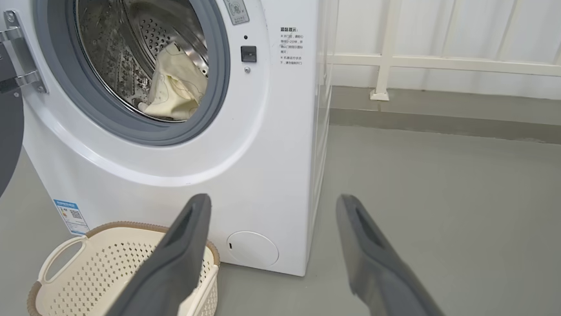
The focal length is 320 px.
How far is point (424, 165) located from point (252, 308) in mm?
696

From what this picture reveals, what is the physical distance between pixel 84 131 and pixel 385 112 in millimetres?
962

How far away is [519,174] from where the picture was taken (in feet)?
3.15

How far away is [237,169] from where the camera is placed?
1.650 ft

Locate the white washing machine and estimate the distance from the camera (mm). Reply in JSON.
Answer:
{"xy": [276, 165], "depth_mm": 483}

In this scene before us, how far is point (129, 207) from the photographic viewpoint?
24.01 inches

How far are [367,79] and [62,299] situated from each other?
1.17 metres

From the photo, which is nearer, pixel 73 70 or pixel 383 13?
pixel 73 70

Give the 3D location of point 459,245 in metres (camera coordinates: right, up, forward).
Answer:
(0.394, -0.192, 0.719)

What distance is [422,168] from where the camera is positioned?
98.8cm

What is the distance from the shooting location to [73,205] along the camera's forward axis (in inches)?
25.54

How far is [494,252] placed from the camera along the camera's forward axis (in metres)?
0.70

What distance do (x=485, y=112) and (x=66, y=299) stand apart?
4.391ft

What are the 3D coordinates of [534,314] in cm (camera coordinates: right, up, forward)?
(45.2, -27.9, 57.8)

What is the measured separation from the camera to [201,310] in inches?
18.17

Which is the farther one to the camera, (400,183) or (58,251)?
(400,183)

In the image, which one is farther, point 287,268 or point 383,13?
point 383,13

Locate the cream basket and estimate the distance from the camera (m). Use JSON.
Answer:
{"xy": [102, 281], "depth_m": 0.595}

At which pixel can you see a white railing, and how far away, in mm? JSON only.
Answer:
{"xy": [496, 68], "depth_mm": 1088}

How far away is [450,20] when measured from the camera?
1.07 m
